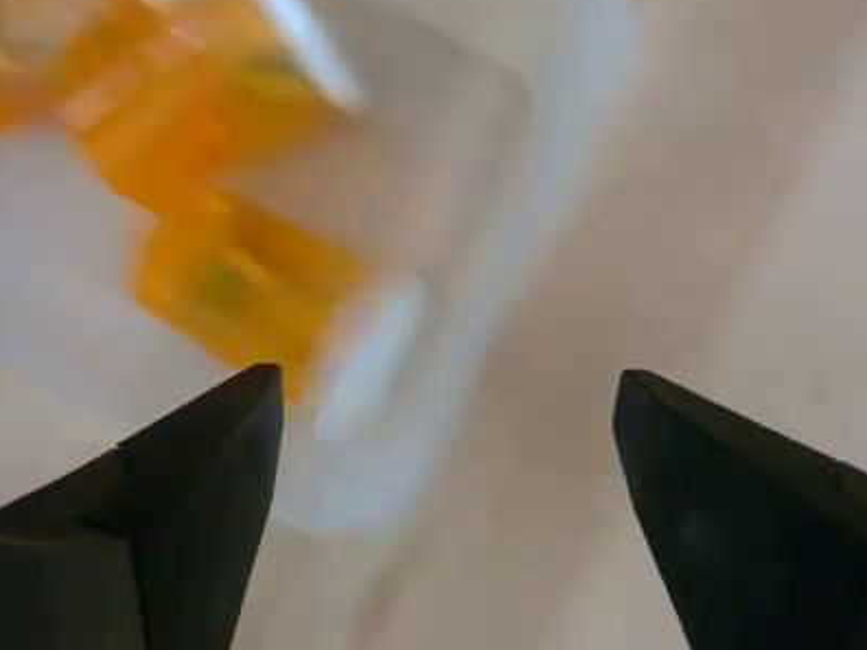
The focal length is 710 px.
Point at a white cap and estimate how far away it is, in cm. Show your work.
Pixel: (373, 335)
Edges: (325, 439), (393, 285)
Size in the image = √((393 − 325)² + (439 − 285)²) = 168 px
True size ≈ 4.8 cm
Depth = focal length × true size ÷ size in the image = 710 × 4.8 ÷ 168 = 20.3 cm
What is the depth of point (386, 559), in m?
0.201
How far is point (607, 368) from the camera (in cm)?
19.4
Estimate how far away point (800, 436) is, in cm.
18.8
